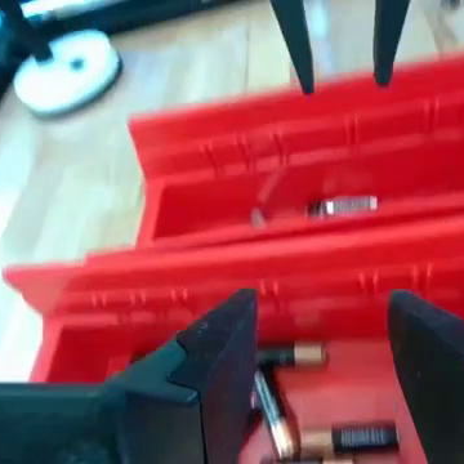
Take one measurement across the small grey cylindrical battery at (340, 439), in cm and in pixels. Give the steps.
Real span: about 4.9 cm
Opposite edges: (300, 443), (397, 435)
Apparent span = sqrt((397 - 300)^2 + (443 - 435)^2) = 97 px
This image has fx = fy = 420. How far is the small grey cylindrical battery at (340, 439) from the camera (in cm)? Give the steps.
Depth = focal length * real span / apparent span = 420 * 4.9 / 97 = 21.2 cm
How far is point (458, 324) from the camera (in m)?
0.08
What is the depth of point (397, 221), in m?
0.17
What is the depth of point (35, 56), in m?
0.49
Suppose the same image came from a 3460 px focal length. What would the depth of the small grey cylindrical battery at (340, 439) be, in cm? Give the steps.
Depth = focal length * real span / apparent span = 3460 * 4.9 / 97 = 174.8 cm
